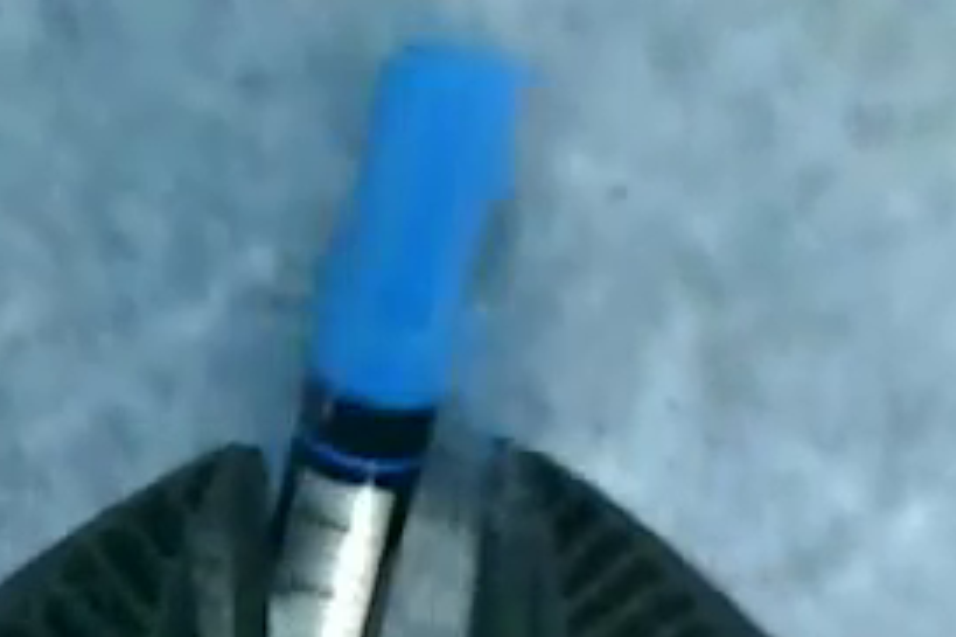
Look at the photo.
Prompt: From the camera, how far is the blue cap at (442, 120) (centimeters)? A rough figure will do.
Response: about 11 centimeters

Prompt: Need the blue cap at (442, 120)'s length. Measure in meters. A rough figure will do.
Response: about 0.03 meters

